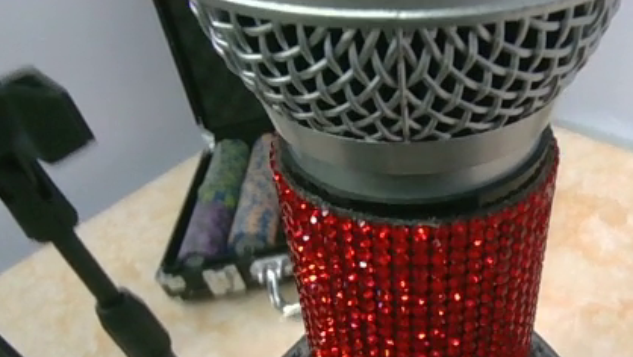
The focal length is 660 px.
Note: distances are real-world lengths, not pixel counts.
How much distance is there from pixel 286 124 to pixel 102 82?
0.747 metres

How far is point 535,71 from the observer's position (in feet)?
0.213

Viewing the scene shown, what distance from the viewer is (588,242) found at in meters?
0.483

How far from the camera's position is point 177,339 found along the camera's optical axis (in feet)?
1.820

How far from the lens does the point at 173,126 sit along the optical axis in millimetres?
841

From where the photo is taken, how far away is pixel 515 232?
0.080 meters

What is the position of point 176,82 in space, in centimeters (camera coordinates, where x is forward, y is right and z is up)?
(82.9, -15.8, 10.9)

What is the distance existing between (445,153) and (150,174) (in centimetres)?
79.9

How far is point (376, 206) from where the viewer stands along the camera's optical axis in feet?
0.254

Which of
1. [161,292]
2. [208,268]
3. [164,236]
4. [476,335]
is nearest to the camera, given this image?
[476,335]

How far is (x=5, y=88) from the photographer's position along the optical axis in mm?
277

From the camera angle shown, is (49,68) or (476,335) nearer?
(476,335)

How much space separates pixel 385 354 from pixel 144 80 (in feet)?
2.489

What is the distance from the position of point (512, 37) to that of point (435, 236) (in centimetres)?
2.5

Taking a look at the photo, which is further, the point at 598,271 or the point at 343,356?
the point at 598,271

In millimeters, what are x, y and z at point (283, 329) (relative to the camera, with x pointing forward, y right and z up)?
(521, -25, -119)

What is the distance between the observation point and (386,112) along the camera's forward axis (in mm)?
67
